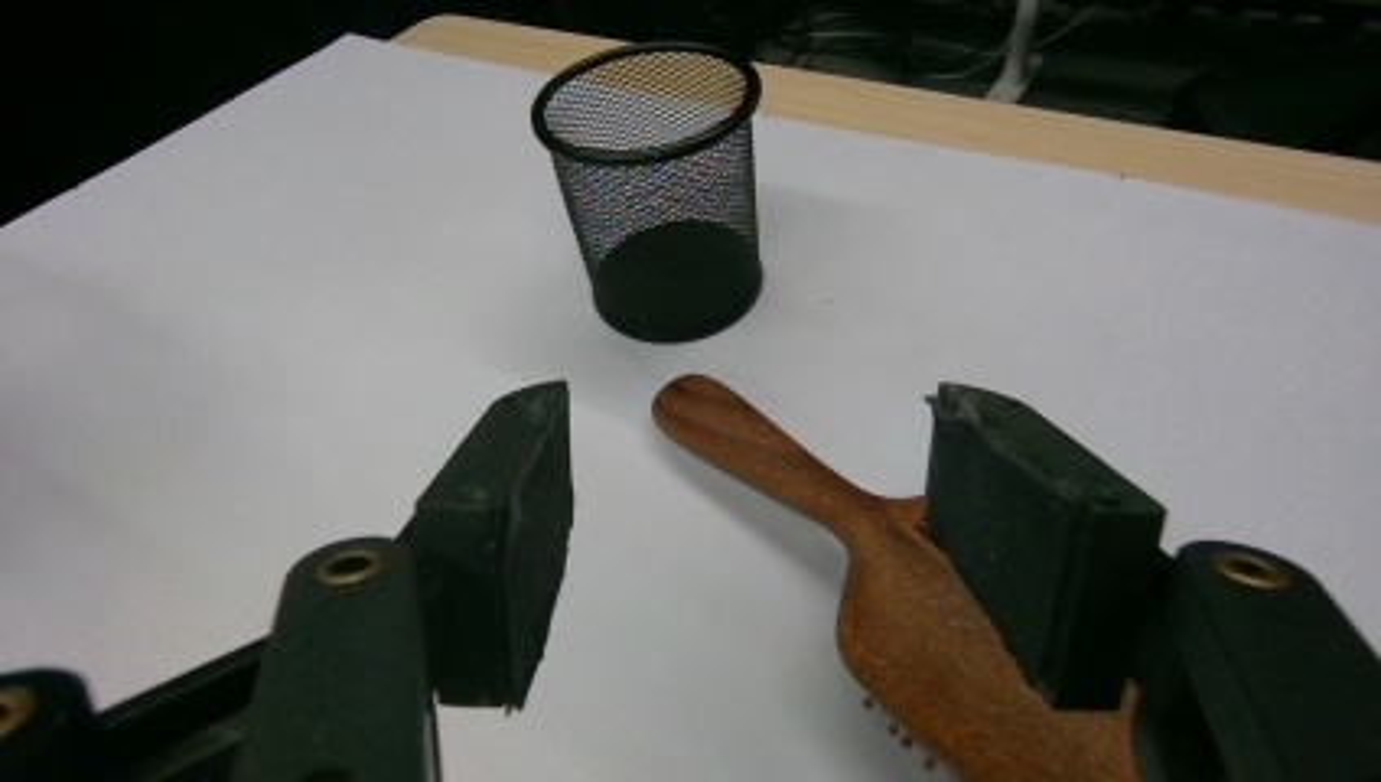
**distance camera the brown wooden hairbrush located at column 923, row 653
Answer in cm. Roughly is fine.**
In camera coordinates, the brown wooden hairbrush located at column 923, row 653 has a depth of 18 cm.

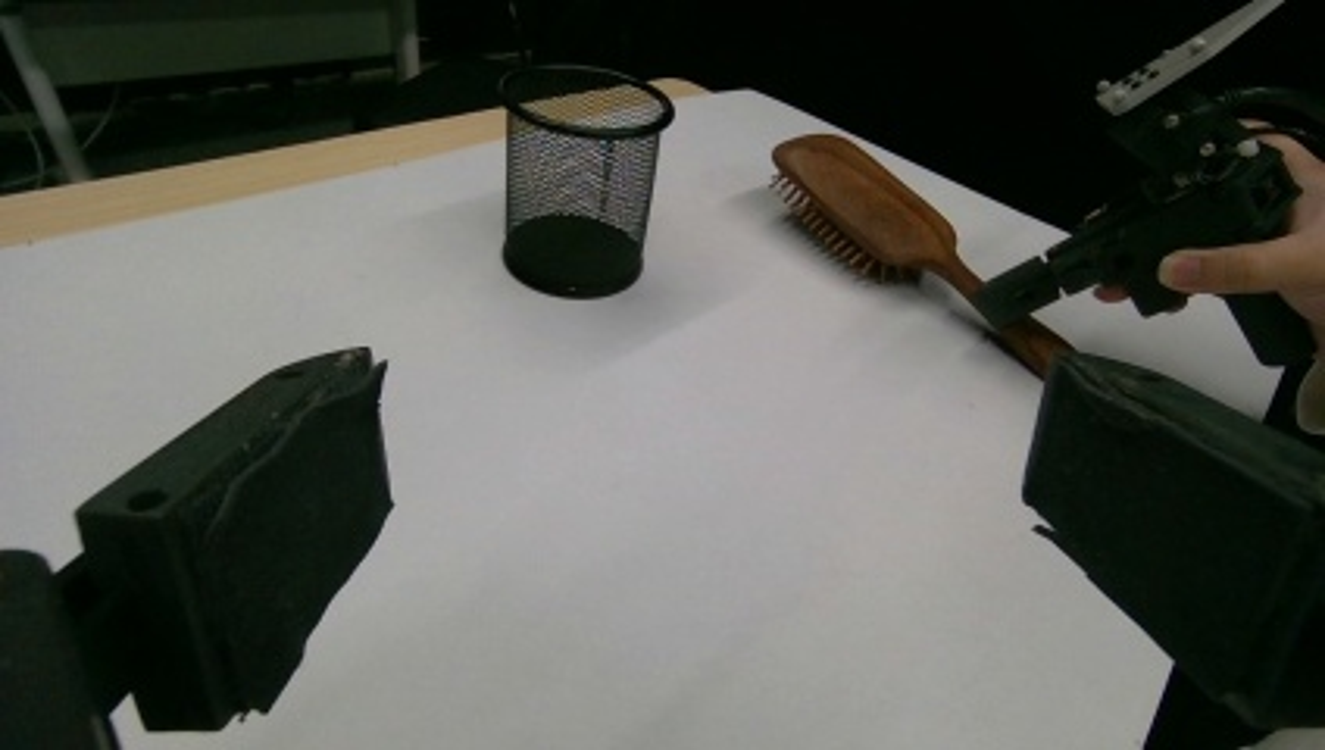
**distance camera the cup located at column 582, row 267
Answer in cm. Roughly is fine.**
In camera coordinates, the cup located at column 582, row 267 has a depth of 37 cm.

